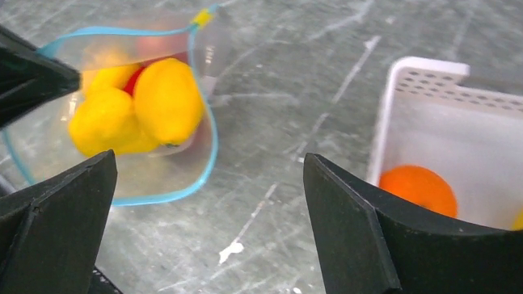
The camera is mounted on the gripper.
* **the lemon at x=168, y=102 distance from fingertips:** 17.8 centimeters.
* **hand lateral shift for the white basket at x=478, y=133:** Right by 28.0 centimeters.
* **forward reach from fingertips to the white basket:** 14.7 centimeters.
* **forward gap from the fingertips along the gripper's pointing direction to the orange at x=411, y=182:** 7.9 centimeters.
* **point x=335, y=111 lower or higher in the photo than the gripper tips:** Higher.
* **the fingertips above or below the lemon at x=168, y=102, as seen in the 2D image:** Below.
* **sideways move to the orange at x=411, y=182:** Right by 17.8 centimeters.
